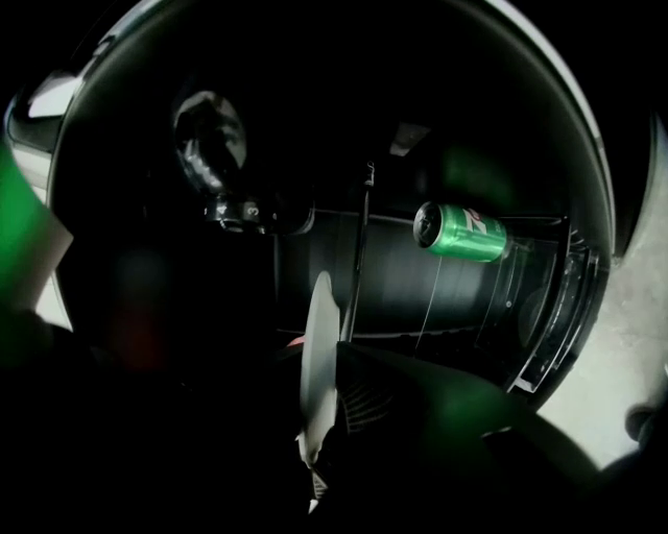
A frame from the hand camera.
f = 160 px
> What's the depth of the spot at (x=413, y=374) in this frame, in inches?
Approximately 2.1 in.
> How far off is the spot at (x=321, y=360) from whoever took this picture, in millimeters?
Approximately 87 mm.
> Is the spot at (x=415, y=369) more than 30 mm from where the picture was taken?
Yes.
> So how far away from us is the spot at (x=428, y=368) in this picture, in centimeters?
Approximately 5.9 cm.
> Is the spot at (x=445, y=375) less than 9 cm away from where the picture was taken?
Yes.
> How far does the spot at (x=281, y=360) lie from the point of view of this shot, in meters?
Approximately 0.071 m.
